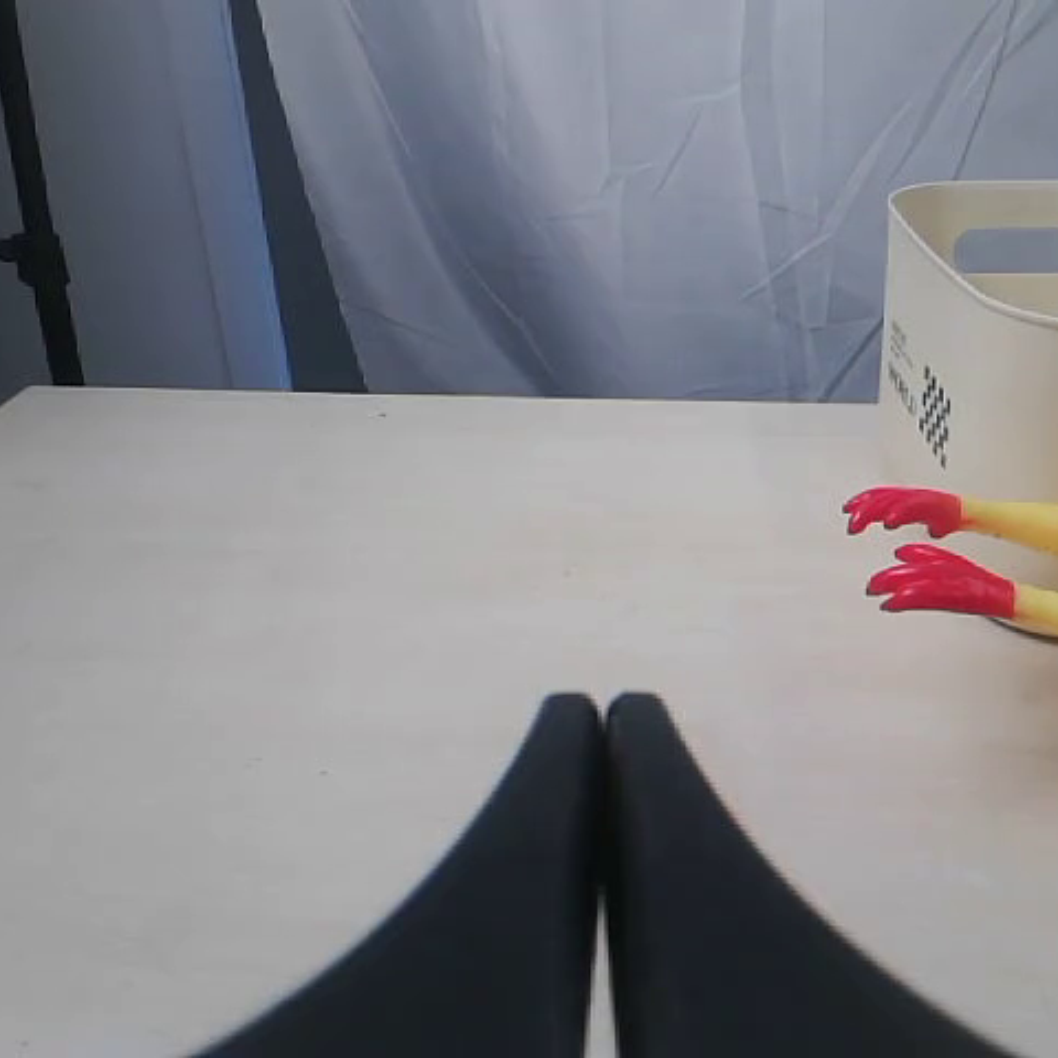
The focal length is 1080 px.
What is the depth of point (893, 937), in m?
0.334
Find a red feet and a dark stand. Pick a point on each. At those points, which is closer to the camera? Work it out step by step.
Red feet: pixel (898, 508), depth ≈ 39.0 cm
Dark stand: pixel (36, 252), depth ≈ 77.0 cm
Depths: 39.0 < 77.0
Answer: red feet
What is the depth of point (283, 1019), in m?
0.061
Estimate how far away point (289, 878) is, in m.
0.356
